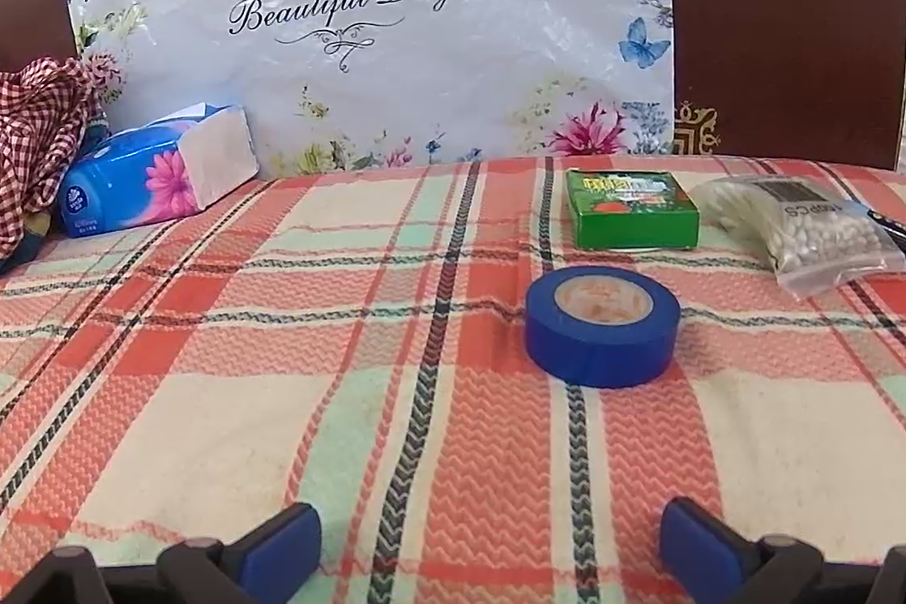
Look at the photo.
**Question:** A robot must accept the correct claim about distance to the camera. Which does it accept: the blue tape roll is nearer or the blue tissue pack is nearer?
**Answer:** the blue tape roll is nearer

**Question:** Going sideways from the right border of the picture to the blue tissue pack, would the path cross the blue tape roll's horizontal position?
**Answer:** yes

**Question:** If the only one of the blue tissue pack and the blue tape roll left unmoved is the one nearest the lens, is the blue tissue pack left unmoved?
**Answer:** no

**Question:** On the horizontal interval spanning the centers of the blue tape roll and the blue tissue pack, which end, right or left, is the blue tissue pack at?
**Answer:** left

